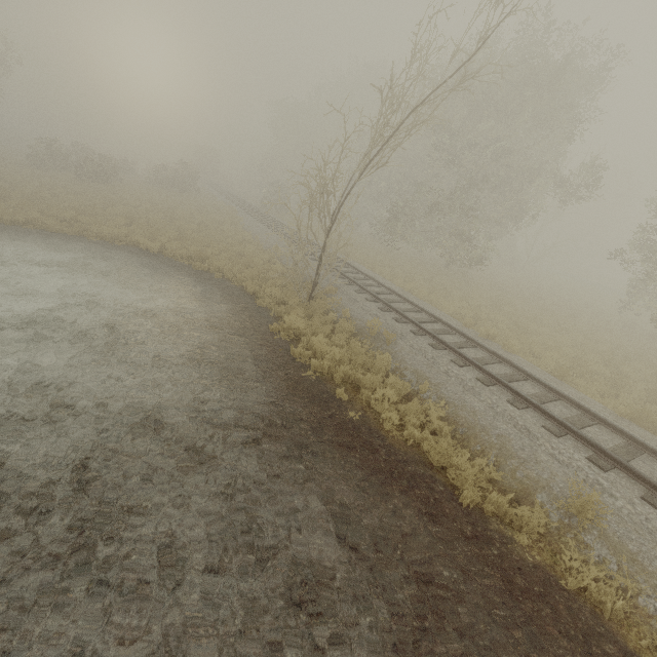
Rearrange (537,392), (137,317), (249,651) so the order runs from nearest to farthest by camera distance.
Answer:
(249,651) < (537,392) < (137,317)

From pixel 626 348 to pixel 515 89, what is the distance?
14978 millimetres

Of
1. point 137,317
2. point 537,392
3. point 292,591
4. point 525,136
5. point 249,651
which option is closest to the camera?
point 249,651

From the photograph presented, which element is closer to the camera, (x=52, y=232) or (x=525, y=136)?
(x=52, y=232)

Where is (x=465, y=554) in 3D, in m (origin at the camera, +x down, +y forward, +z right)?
(3.63, 5.27, 2.20)

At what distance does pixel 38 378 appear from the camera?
22.5ft

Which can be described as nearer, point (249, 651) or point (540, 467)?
point (249, 651)

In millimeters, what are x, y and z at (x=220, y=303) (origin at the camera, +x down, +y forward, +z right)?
(-930, 12148, -4005)

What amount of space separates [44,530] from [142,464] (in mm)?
1388

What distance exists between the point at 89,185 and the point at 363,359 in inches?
1109

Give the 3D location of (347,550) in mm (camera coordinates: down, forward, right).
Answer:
(3354, 4957, 287)

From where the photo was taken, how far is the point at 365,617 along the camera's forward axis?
13.9ft

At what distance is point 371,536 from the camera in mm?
5234

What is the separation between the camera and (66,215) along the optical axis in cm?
1634

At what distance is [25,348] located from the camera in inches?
301

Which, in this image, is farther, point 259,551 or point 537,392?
point 537,392

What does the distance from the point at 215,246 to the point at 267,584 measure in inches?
665

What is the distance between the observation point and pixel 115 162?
1198 inches

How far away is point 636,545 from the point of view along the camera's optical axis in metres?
5.44

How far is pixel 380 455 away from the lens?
6840 millimetres

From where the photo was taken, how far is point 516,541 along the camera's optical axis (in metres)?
5.65
